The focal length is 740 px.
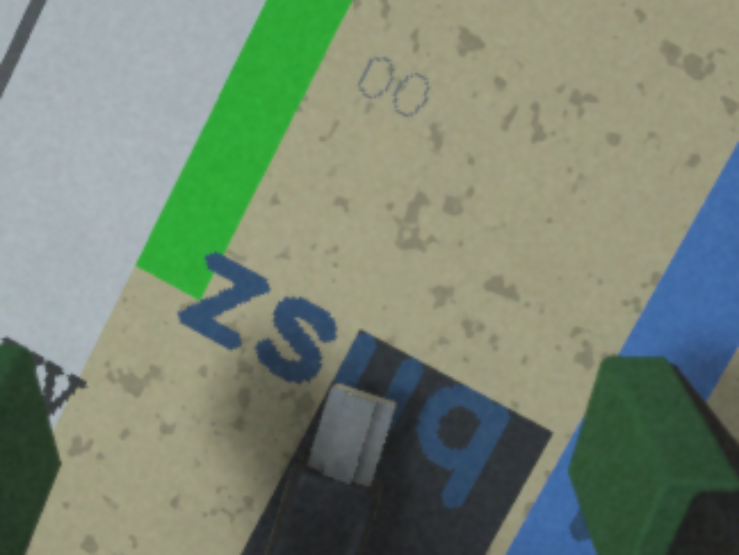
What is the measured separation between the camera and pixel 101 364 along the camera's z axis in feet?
0.47

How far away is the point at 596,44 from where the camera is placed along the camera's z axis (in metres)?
0.14

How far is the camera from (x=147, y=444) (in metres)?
0.14

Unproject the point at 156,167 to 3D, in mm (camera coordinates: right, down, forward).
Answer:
(-41, -21, 143)

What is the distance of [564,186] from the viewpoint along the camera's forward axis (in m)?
0.14

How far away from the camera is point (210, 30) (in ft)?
0.47

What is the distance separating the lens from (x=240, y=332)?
14.0 cm

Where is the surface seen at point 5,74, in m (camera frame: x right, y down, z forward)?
(-0.072, -0.040, 0.146)

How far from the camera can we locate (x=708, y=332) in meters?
0.13

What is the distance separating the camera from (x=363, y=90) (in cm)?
14.0

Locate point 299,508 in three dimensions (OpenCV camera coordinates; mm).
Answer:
(-12, 40, 124)

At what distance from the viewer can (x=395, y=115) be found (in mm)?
140
